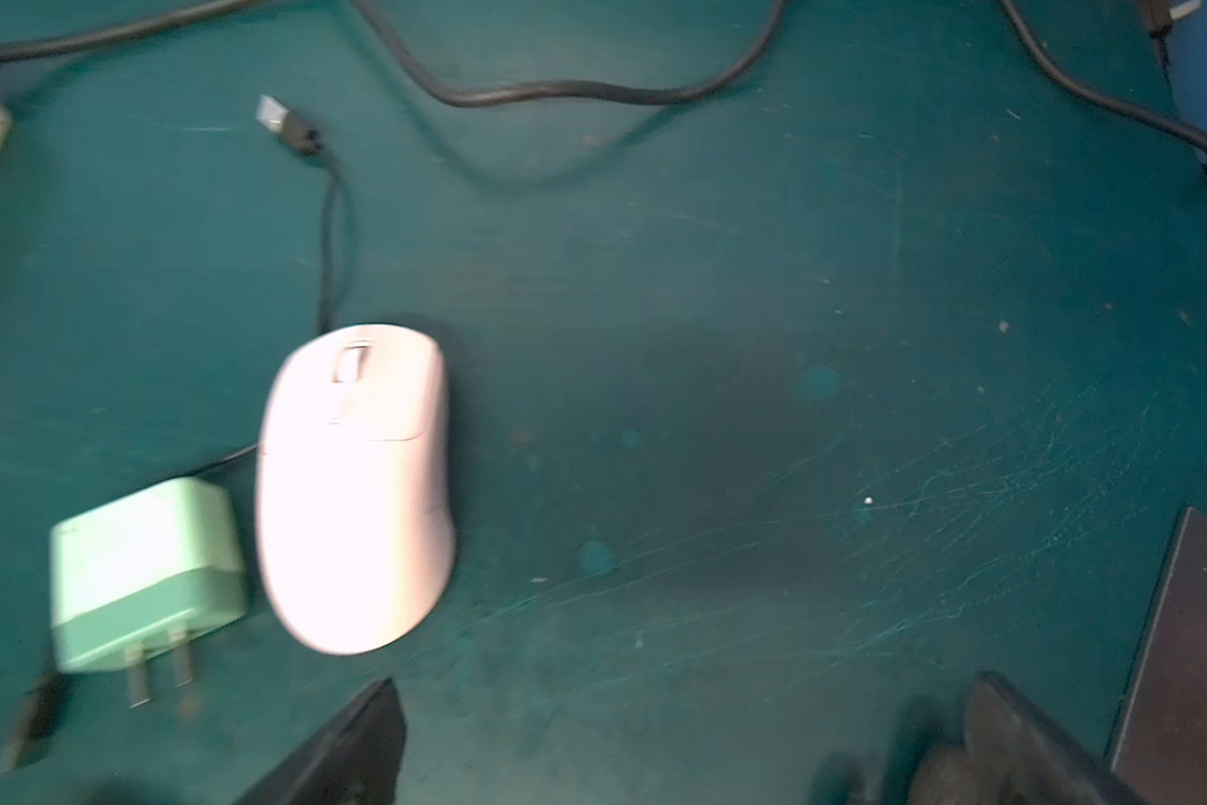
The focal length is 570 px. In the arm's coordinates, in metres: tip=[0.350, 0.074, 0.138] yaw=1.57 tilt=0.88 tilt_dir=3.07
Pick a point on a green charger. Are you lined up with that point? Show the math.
Green charger: at (145, 570)
Spot straight below the gripper: (656, 694)
Offset right in the picture ≈ -0.170 m
Offset up in the picture ≈ 0.034 m
Picture right, in the arm's axes = (cos(yaw), sin(yaw)) = (cos(1.57), sin(1.57)) = (0.001, 1.000)
Picture up, in the arm's axes = (-sin(yaw), cos(yaw)) = (-1.000, 0.001)
Move = offset right · picture right + offset up · picture up = -0.170 · (0.001, 1.000) + 0.034 · (-1.000, 0.001) = (-0.034, -0.170) m
Target = tip + move = (0.350, 0.074) + (-0.034, -0.170) = (0.316, -0.096) m
Length of the move = √((-0.034)² + (-0.170)²) = 0.173 m
Lined up (within 0.02 m)? 0.173 ≥ 0.02, so no
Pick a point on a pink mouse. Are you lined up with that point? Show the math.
Pink mouse: at (357, 488)
Spot straight below the gripper: (656, 694)
Offset right in the picture ≈ -0.106 m
Offset up in the picture ≈ 0.060 m
Picture right, in the arm's axes = (cos(yaw), sin(yaw)) = (cos(1.57), sin(1.57)) = (0.001, 1.000)
Picture up, in the arm's axes = (-sin(yaw), cos(yaw)) = (-1.000, 0.001)
Move = offset right · picture right + offset up · picture up = -0.106 · (0.001, 1.000) + 0.060 · (-1.000, 0.001) = (-0.060, -0.106) m
Target = tip + move = (0.350, 0.074) + (-0.060, -0.106) = (0.290, -0.032) m
Length of the move = √((-0.060)² + (-0.106)²) = 0.122 m
Lined up (within 0.02 m)? 0.122 ≥ 0.02, so no
